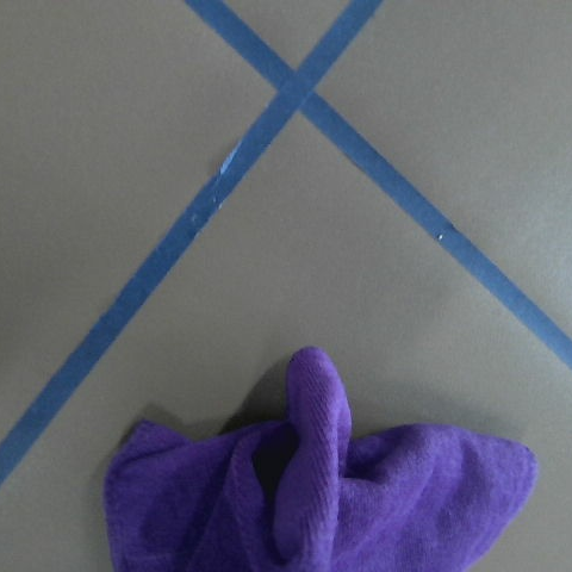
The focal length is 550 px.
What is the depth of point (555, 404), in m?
0.265
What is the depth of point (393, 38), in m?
0.223
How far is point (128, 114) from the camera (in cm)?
20.4
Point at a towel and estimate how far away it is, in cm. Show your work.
Position in the image: (430, 518)
Opposite edges: (113, 459), (534, 459)
Size in the image = 534 - 113 = 421 px
Physical size ≈ 17.9 cm
Distance = focal length × physical size / size in the image = 550 × 17.9 / 421 = 23.4 cm
